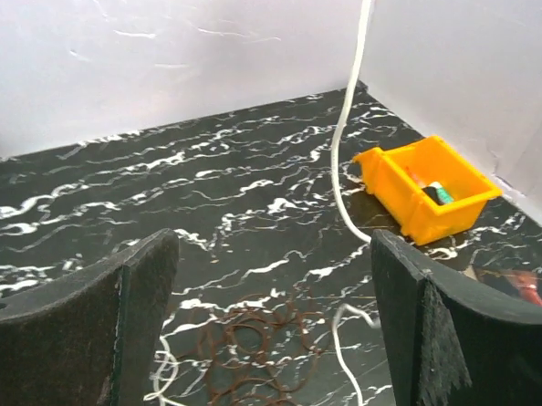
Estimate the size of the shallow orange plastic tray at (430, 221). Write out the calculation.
Real size ≈ 17.5 cm
Edge pixels: (383, 149), (469, 228)
Size in the image = √((469 - 383)² + (228 - 149)²) = 117 px
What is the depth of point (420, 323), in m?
0.094
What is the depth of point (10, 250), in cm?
46.5
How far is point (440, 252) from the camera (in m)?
0.543
